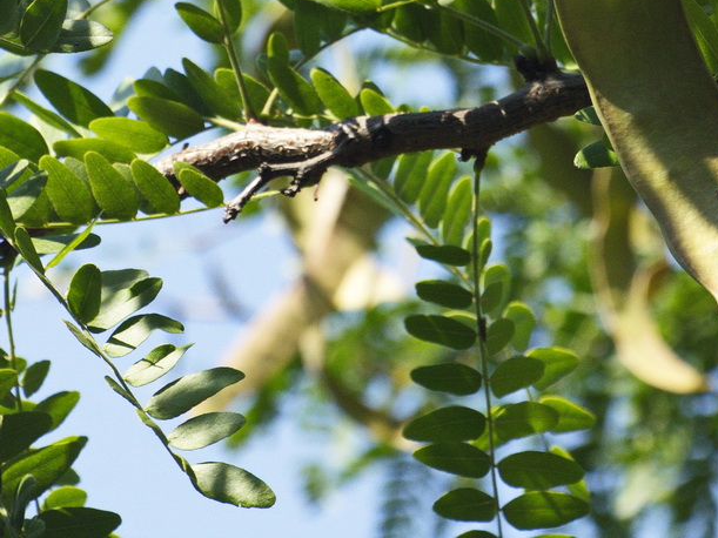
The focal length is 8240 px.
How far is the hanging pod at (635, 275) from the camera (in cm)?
252.3
